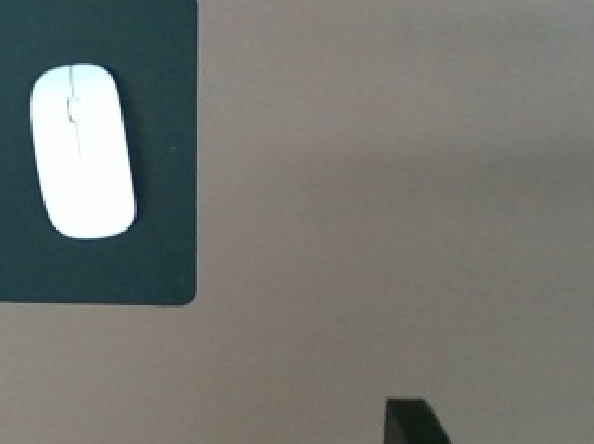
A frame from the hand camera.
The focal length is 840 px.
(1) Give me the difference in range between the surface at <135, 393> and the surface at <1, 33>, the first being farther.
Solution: Around 7.7 cm deeper.
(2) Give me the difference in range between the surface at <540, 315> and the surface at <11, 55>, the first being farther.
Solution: Around 8.1 cm deeper.
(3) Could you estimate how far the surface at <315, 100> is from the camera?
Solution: That's 53.5 cm.
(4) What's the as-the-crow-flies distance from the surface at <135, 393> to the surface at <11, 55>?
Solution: roughly 24.3 cm
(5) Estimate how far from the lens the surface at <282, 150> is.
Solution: 54.3 cm from the camera.
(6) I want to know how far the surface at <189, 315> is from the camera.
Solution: Somewhere near 56.9 cm.
